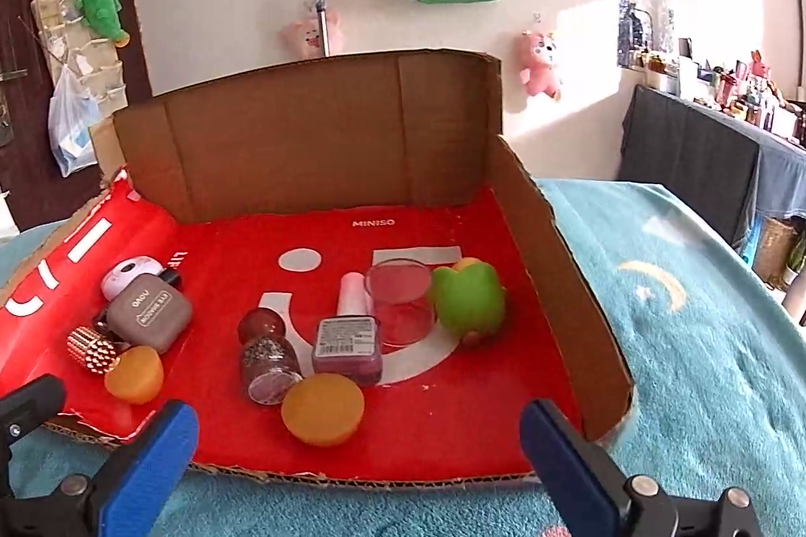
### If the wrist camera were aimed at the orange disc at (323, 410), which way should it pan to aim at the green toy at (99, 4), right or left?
Left.

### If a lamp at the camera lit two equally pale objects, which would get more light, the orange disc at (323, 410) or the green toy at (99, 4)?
The orange disc.

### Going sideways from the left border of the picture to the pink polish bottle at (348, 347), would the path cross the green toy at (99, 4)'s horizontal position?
Yes.

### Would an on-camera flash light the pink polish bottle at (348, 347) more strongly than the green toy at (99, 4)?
Yes.

